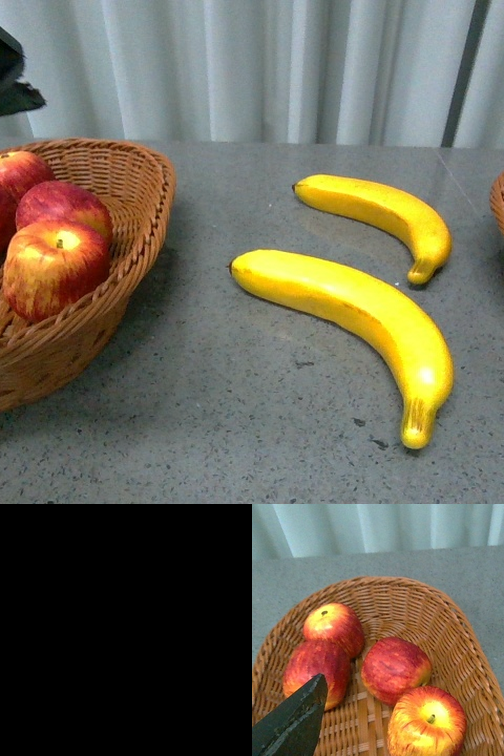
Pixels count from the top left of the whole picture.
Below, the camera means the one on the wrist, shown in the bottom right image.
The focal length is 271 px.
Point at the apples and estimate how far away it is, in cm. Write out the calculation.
Pixel: (426, 729)
Edges: (390, 720), (463, 745)
Size in pixels = sqrt((463 - 390)^2 + (745 - 720)^2) = 77 px
Real size: about 6.3 cm
Distance from the camera = focal length * real size / size in pixels = 271 * 6.3 / 77 = 22.2 cm
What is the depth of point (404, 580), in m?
0.37
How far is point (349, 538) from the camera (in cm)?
57.9
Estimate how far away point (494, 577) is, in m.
0.49
